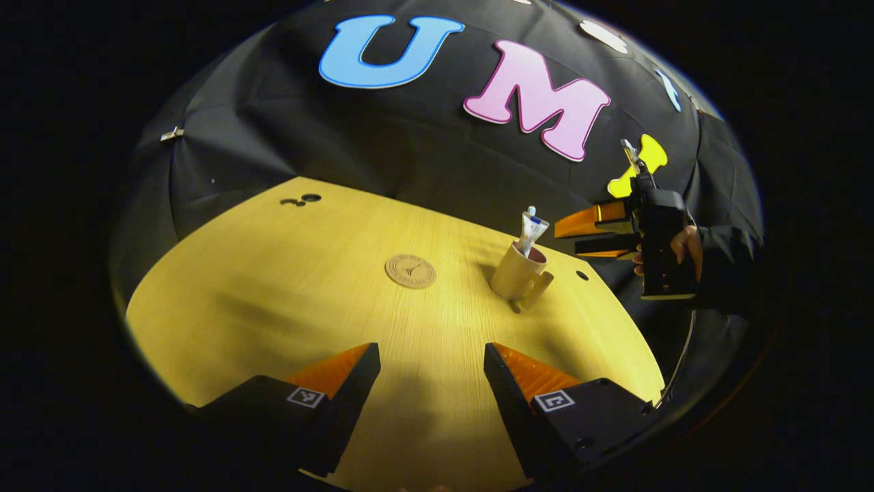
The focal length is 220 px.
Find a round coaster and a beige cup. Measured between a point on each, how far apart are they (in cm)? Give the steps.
Round coaster: pixel (410, 271), depth ~ 36.8 cm
Beige cup: pixel (519, 275), depth ~ 35.7 cm
Offset in the image plane ~ 18.6 cm
Depth offset = 36.8 - 35.7 = 1.1 cm
Distance = sqrt(offset in the image plane**2 + depth offset**2) = sqrt(18.6**2 + 1.1**2) = 18.6 cm
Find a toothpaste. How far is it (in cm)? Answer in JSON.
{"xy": [529, 232], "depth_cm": 34.1}
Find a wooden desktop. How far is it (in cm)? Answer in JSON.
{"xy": [273, 288], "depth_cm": 23.8}
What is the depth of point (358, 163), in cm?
52.9
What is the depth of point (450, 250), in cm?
47.1
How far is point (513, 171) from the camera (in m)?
0.511
